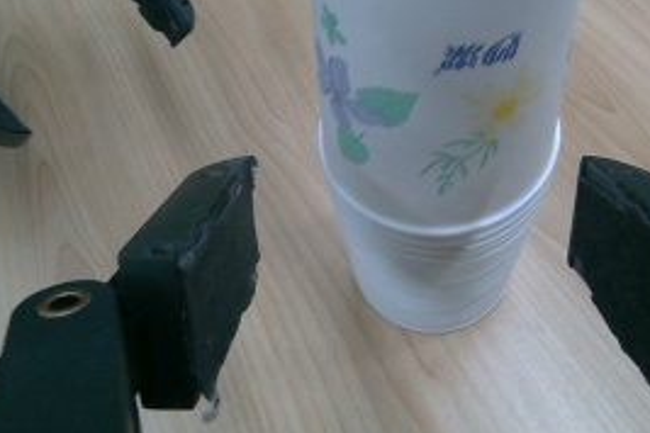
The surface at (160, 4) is 9.0 centimeters above the table.
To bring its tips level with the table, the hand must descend 13.9 centimeters.
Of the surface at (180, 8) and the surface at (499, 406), the surface at (180, 8) is higher.
